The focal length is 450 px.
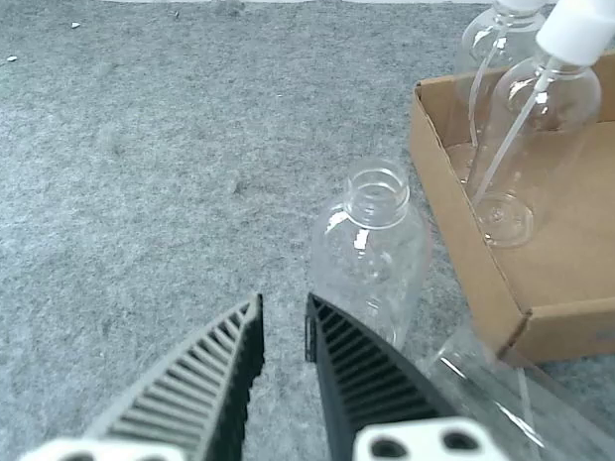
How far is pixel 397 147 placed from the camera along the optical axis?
11.82 inches

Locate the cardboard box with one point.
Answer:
(469, 242)

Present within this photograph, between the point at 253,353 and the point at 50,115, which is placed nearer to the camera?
the point at 253,353

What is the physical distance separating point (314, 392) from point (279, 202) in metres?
0.114

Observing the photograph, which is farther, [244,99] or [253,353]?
[244,99]

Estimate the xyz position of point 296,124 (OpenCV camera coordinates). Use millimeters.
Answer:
(-8, -75, 316)

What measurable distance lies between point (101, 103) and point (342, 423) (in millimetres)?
334

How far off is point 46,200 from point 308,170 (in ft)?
0.572

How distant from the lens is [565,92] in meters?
0.204

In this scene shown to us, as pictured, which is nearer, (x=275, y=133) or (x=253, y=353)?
(x=253, y=353)

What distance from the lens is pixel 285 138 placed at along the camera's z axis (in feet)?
1.012

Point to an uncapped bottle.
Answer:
(375, 246)

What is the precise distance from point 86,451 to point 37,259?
23.5 centimetres

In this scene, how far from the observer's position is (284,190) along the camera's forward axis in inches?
11.06

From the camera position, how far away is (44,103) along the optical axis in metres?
0.352

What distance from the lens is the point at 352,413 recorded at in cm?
9.0

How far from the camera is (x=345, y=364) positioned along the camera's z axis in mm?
103

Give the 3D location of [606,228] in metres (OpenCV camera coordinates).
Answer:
(0.182, -0.001, 0.272)

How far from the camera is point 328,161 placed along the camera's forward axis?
0.294 meters
